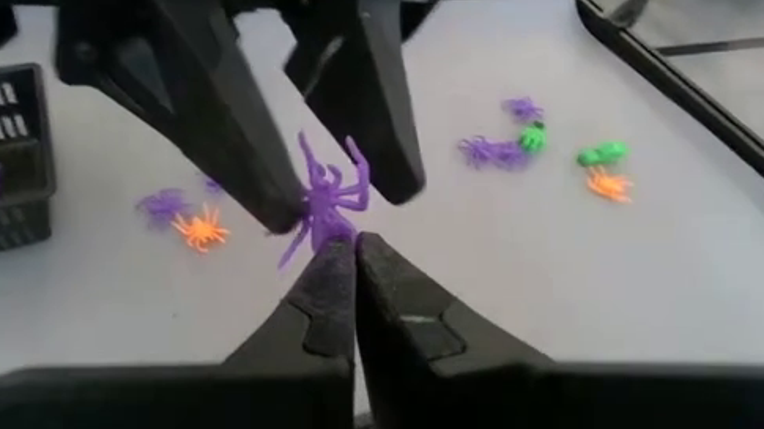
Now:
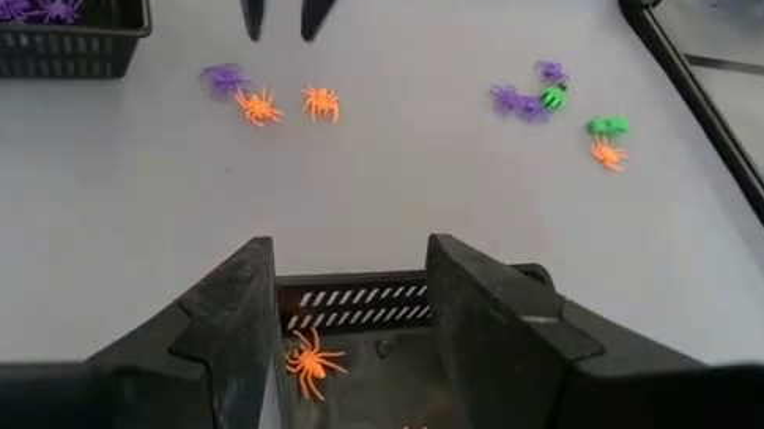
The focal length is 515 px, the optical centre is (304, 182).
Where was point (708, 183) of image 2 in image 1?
[737, 190]
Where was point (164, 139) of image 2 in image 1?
[99, 294]
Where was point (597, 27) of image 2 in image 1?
[564, 51]
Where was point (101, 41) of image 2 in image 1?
[8, 212]
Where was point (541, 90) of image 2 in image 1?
[516, 133]
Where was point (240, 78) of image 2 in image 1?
[178, 203]
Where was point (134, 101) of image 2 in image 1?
[64, 259]
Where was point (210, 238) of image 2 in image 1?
hidden
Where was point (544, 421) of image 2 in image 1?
on the gripper
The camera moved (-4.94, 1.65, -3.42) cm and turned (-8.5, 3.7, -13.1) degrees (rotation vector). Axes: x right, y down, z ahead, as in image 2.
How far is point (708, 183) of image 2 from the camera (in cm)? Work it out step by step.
In image 1: (737, 190)
Lens distortion: small
With the camera's turn undone = (737, 190) rotated by (8.5, -3.7, 13.1) degrees = (678, 205)
Shift in x = 678 - 708 = -30 px
Pixels from centre = 678 - 304 = 374 px
Depth = (focal length * move right - pixels from centre * move ahead) / shift = (515 * (-4.94) - 374 * (-3.42)) / (-30) = (-2544.1 - (-1279.08)) / (-30) = -1265.02 / (-30) = 42.2 cm
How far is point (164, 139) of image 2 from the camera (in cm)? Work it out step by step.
In image 1: (99, 294)
Lens distortion: small
With the camera's turn undone = (99, 294) rotated by (8.5, -3.7, 13.1) degrees = (51, 165)
Shift in x = 51 - 164 = -113 px
Pixels from centre = 51 - 304 = -253 px
Depth = (focal length * move right - pixels from centre * move ahead) / shift = (515 * (-4.94) - (-253) * (-3.42)) / (-113) = (-2544.1 - 865.26) / (-113) = -3409.36 / (-113) = 30.2 cm
